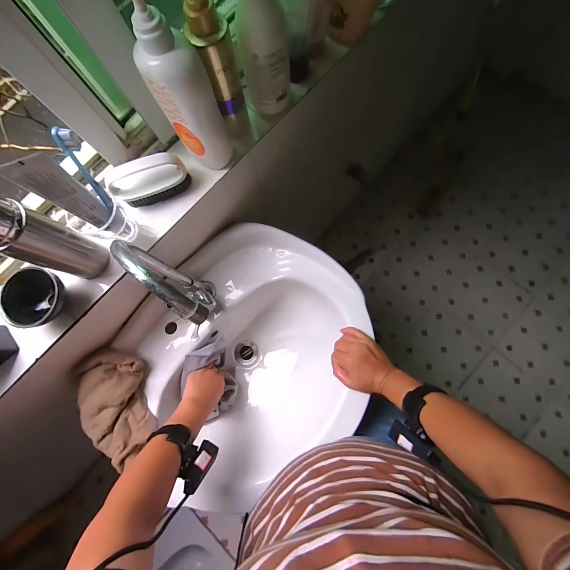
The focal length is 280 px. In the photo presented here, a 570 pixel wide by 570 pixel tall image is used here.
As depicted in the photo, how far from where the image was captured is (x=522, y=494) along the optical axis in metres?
0.26

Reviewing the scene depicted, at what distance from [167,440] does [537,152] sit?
71.69 inches

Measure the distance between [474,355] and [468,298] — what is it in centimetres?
25.6

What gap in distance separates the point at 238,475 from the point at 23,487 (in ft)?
3.70

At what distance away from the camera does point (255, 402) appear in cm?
66.8

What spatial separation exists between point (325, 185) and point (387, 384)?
0.94m

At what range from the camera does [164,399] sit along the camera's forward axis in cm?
55.8

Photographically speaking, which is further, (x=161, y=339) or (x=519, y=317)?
(x=519, y=317)

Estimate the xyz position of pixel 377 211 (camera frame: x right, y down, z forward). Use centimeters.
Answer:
(46.3, -37.1, 141.5)

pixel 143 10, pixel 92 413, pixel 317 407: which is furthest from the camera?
pixel 317 407

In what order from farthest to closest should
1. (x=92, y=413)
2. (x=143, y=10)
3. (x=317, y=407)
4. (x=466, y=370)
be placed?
(x=466, y=370)
(x=317, y=407)
(x=92, y=413)
(x=143, y=10)

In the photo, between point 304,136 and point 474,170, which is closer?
point 304,136

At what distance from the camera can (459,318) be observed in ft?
4.28

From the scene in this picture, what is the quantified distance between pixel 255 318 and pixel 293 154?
74.1 centimetres

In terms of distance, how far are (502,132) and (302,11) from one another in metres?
1.35

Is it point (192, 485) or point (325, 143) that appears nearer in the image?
point (192, 485)

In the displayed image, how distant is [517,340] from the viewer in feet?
4.10

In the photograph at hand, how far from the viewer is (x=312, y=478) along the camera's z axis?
16.02 inches

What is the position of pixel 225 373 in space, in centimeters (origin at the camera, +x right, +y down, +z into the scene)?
(-14.1, 20.8, 66.1)

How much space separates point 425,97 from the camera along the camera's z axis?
43.98 inches

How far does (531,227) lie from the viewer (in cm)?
134.0

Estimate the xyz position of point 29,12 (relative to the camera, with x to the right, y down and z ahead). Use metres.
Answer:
(-0.266, -0.285, 0.296)

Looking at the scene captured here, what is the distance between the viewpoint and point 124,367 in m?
0.53
